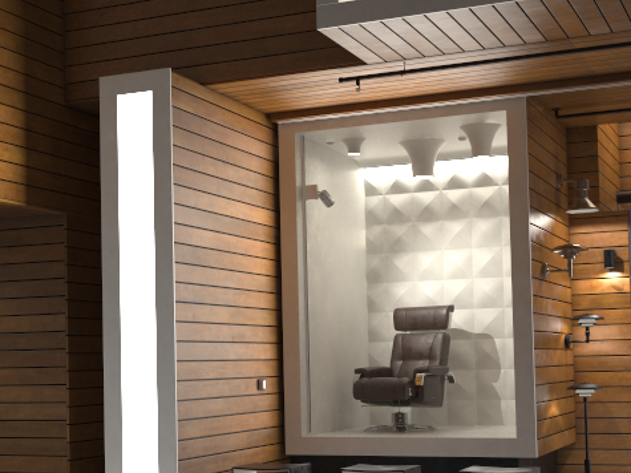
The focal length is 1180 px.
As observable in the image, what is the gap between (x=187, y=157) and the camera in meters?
8.23

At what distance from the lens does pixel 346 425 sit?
10277mm

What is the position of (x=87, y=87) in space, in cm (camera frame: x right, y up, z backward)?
(-172, 112, -889)

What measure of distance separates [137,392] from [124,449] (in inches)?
16.0

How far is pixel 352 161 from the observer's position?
10.9m

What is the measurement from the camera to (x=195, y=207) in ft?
27.2

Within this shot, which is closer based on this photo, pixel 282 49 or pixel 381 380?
pixel 282 49

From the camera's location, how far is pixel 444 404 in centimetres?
1065

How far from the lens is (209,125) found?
8.57 metres

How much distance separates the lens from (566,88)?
8679mm

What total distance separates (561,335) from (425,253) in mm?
1610

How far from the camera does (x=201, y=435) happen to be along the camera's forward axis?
8.13 meters

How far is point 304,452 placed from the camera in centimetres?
931

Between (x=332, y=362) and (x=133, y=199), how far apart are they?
2771 mm

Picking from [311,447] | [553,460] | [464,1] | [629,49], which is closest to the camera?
[464,1]

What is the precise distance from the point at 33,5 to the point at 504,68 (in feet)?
11.3

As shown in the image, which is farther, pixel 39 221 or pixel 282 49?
pixel 39 221

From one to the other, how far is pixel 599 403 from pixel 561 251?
1.77 meters

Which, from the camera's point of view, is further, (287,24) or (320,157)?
(320,157)

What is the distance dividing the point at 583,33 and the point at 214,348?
3.29 metres

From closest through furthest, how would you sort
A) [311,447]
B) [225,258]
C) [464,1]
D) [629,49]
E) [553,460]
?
[464,1], [629,49], [225,258], [311,447], [553,460]

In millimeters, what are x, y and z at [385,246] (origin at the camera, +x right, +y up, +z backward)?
(652, -97, -11003)

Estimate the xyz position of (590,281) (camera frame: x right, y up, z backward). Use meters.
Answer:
(2.39, -0.39, -10.31)
